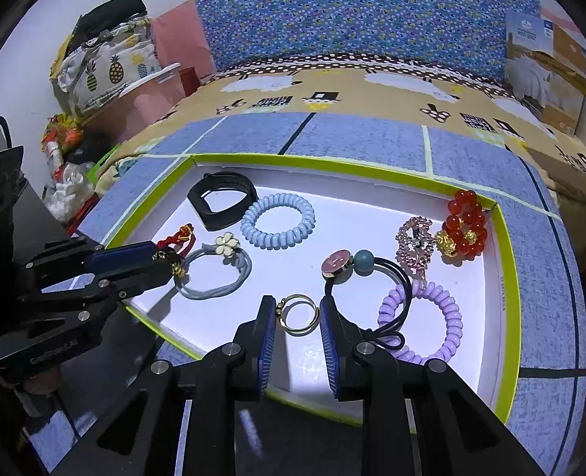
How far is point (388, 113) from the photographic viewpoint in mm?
449

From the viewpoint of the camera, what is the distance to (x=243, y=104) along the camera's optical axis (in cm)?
59.2

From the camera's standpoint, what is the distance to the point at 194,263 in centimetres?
16.7

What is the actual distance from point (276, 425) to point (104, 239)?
26.0cm

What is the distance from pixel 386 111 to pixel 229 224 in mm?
477

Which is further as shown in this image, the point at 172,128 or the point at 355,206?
the point at 172,128

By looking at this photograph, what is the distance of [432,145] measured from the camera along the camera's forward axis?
0.224 meters

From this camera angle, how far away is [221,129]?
0.328 meters

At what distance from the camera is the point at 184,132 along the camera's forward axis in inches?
14.15

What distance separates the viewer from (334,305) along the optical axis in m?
0.108

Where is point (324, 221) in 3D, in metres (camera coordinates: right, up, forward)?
(0.023, 0.012, 0.175)

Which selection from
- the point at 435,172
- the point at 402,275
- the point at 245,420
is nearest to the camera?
the point at 245,420

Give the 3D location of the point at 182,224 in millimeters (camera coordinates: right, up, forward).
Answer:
(-99, 12, 198)

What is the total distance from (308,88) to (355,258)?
2.249 ft

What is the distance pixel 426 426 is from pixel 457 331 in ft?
0.258

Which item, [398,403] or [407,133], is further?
[407,133]

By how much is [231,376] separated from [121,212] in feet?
0.884

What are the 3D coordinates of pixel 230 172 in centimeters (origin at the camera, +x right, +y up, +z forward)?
(-5.8, 6.1, 21.0)

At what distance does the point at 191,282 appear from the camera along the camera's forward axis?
0.514ft

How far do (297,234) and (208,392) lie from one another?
123mm

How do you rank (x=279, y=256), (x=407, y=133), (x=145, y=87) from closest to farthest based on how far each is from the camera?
1. (x=279, y=256)
2. (x=407, y=133)
3. (x=145, y=87)

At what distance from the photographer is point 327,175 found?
179 millimetres
